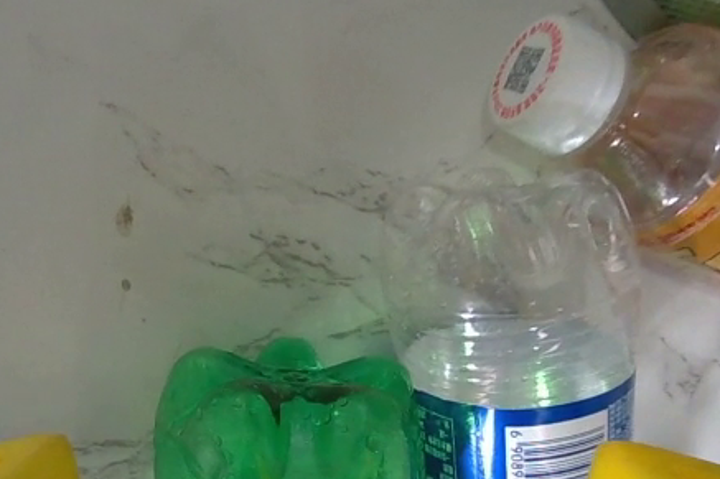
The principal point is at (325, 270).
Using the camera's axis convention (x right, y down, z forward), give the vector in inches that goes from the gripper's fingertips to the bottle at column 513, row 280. 1.6, -1.1, 1.8
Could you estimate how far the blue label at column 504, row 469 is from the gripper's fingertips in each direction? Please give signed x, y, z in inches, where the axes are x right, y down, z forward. 1.5, 0.6, 1.8
